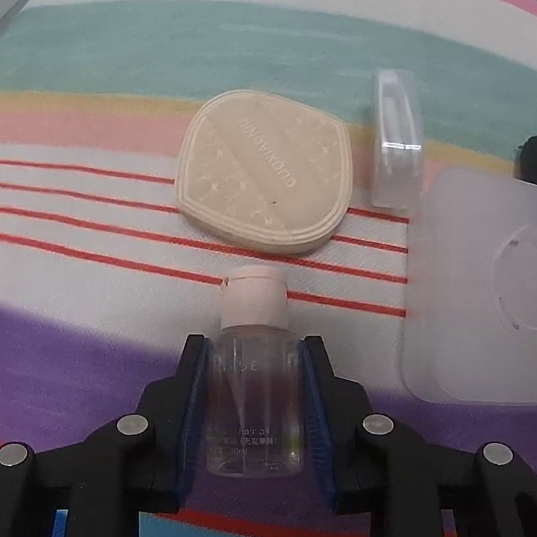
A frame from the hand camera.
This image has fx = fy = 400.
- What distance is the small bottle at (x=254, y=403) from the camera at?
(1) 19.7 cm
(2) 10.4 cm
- 2
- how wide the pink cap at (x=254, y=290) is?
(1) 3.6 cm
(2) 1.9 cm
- 2
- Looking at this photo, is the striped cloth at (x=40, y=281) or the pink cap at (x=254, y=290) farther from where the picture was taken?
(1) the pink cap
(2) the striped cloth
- 2
